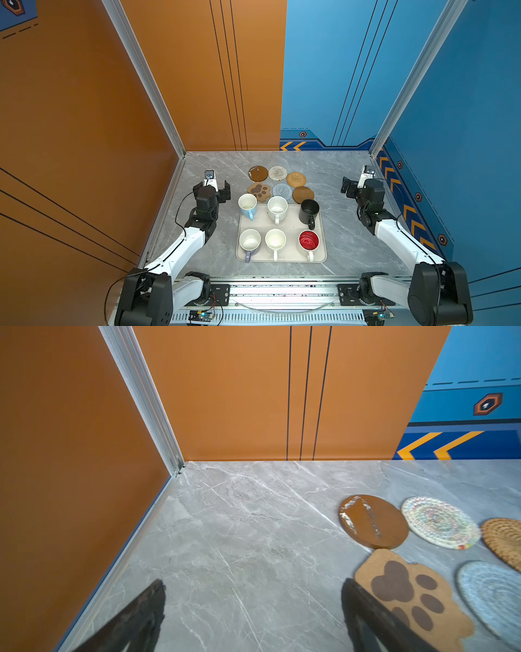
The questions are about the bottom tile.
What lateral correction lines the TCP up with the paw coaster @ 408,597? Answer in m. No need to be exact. 0.21 m to the right
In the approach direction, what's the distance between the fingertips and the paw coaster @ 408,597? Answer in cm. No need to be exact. 9 cm
